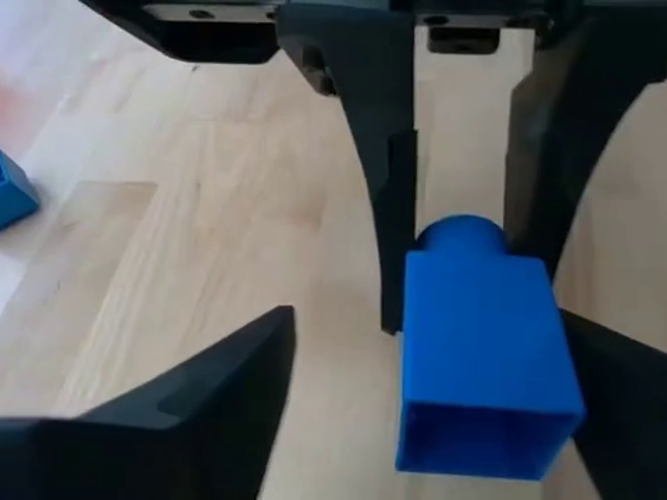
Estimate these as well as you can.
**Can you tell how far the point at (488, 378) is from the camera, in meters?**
about 0.075 meters

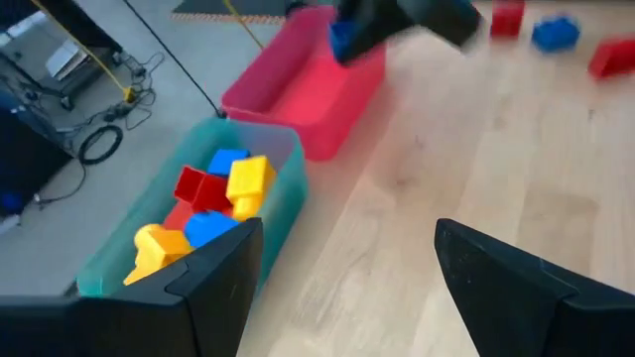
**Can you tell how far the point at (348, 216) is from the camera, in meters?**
about 0.294 meters

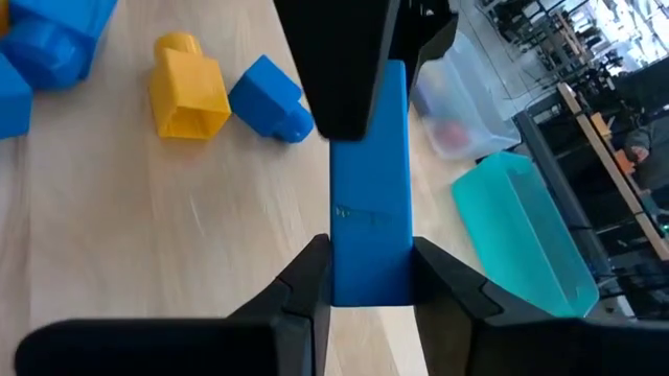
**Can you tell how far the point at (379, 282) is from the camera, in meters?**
about 0.094 meters

